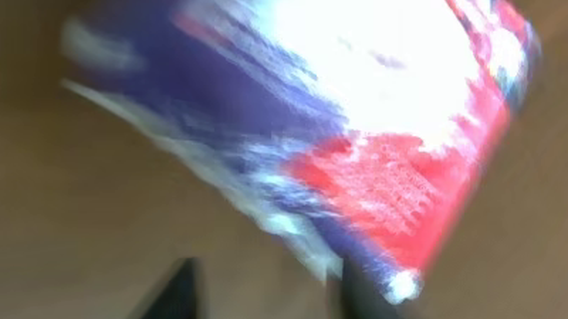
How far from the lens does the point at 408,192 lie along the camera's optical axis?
157 millimetres

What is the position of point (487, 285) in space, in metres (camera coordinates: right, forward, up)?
(0.099, 0.236, -0.061)

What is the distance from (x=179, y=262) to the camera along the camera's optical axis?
191mm

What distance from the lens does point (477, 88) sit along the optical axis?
0.164 metres

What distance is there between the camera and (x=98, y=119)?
18.3cm

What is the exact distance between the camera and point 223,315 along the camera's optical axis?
195 mm

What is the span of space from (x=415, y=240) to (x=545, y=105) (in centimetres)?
14.9

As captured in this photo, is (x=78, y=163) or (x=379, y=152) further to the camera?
(x=78, y=163)

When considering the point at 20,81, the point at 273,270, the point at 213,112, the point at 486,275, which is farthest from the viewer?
the point at 486,275

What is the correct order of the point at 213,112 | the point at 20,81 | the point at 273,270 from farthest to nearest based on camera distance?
1. the point at 273,270
2. the point at 20,81
3. the point at 213,112

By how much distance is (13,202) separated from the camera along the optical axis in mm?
173

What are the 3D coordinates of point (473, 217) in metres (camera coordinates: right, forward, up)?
(0.093, 0.236, -0.028)

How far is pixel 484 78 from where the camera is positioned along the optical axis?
165mm

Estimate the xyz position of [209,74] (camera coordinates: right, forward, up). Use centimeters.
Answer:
(-2.3, 13.8, 2.6)

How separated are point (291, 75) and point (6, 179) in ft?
0.390

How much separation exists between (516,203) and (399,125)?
0.412 feet

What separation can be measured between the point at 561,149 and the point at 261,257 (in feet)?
0.573

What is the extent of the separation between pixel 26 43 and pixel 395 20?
143mm

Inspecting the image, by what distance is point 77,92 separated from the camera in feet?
0.595

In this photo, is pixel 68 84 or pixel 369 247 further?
pixel 68 84

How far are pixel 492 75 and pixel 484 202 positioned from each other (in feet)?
0.302

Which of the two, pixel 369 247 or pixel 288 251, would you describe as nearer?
pixel 369 247

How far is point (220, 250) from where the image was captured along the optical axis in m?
0.196
